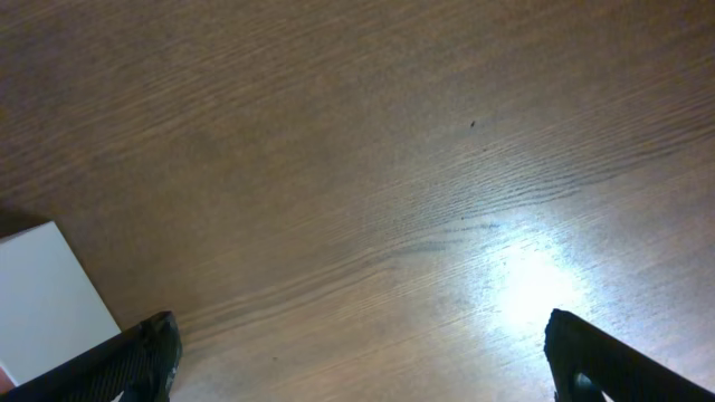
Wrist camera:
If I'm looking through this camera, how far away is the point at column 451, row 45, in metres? ~0.272 m
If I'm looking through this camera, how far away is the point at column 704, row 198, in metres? ~0.321 m
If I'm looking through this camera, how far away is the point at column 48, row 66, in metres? ~0.255 m
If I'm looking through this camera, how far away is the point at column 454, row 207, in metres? ~0.305 m
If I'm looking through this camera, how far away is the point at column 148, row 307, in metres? ~0.308 m
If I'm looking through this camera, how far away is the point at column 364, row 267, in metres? ~0.313 m
